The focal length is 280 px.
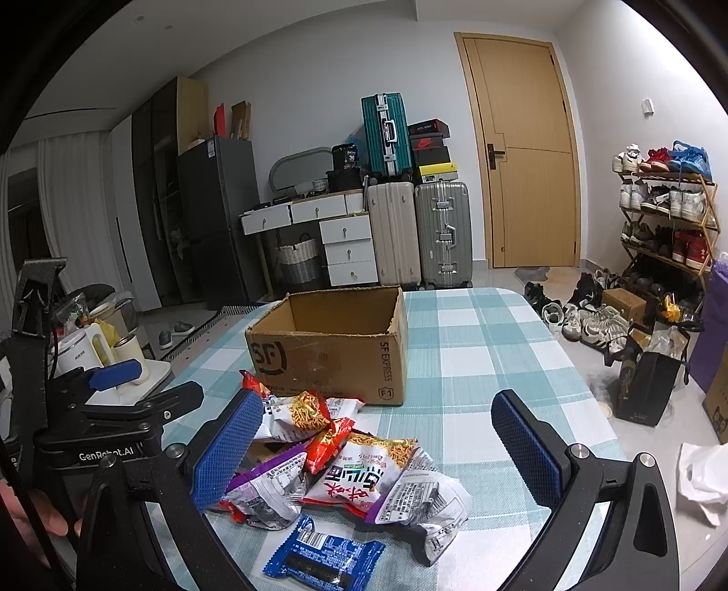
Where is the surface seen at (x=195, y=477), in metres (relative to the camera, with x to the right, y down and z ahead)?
(-0.049, 0.044, 0.054)

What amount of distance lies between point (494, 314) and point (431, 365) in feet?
0.750

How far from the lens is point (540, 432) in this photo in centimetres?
7.3

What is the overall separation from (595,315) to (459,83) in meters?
2.176

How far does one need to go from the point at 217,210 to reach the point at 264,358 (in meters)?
2.252

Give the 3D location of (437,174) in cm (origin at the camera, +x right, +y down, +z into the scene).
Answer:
(43.4, -100.8, 180.2)

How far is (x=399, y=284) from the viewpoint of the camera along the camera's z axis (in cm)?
209.8

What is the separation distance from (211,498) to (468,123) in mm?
2664

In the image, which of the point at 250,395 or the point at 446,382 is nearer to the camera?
the point at 250,395

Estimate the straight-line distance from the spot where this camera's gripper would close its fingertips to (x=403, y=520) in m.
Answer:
0.124

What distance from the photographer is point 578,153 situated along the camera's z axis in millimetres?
1828

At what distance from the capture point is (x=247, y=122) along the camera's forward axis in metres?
2.067

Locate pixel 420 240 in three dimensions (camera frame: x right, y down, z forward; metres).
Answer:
(0.307, -0.528, 1.934)

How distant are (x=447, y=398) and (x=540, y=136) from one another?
8.830 feet

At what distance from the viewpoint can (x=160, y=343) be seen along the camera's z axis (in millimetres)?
1775

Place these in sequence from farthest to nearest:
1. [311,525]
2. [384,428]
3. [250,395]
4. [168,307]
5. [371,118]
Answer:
[168,307] → [371,118] → [384,428] → [311,525] → [250,395]

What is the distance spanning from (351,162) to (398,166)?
348 mm

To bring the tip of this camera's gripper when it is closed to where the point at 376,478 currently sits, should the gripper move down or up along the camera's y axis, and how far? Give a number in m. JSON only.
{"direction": "down", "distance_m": 0.103}

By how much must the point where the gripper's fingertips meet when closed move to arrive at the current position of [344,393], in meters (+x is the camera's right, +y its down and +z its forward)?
(-0.045, 0.068, 0.228)

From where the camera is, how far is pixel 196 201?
2.000m

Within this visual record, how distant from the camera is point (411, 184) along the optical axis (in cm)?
179.2

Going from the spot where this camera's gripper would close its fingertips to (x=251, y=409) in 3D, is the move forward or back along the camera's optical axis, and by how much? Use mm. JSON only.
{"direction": "back", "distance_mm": 30}

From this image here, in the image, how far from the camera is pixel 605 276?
1639 millimetres

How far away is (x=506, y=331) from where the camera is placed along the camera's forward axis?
0.490 metres

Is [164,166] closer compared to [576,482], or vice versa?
[576,482]

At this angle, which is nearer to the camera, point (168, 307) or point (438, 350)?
point (438, 350)

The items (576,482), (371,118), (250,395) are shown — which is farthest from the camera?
(371,118)
